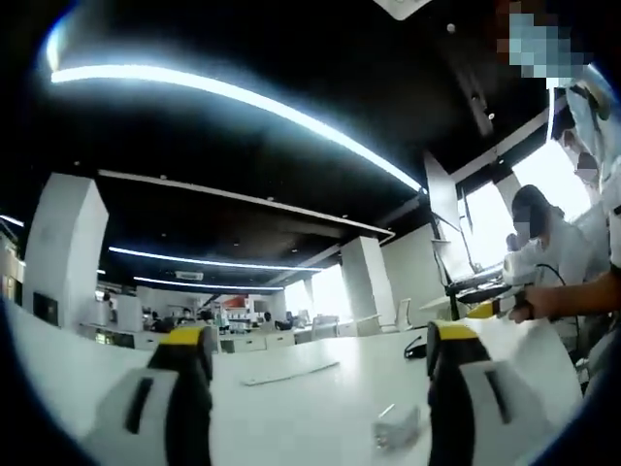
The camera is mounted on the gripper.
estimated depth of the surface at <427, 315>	429 centimeters
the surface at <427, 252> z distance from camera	465 centimeters
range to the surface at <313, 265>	663 centimeters
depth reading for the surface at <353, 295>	455 centimeters
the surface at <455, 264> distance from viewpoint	84 centimeters
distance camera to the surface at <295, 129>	232 centimeters
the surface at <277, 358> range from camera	71 centimeters
